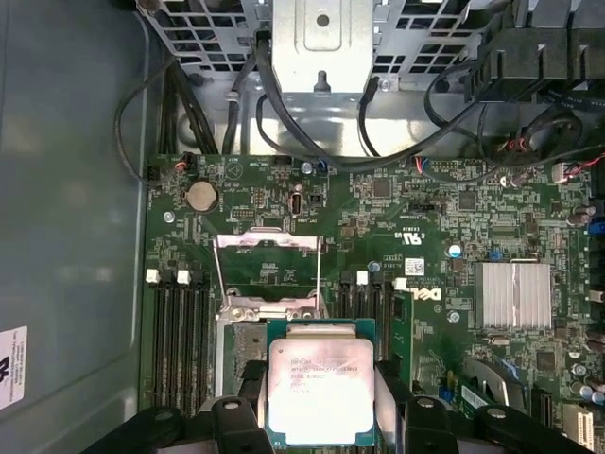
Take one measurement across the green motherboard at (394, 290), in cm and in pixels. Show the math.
True size ~ 28.8 cm
Opposite edges: (151, 282), (586, 298)
Size in the image = sqrt((586 - 151)**2 + (298 - 282)**2) = 435 px
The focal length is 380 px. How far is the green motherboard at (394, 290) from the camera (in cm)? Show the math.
Depth = focal length * true size / size in the image = 380 * 28.8 / 435 = 25.2 cm
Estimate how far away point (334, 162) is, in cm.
23.4
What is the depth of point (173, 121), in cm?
27.9
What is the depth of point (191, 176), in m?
0.26
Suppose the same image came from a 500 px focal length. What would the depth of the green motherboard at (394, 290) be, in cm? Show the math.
Depth = focal length * true size / size in the image = 500 * 28.8 / 435 = 33.1 cm
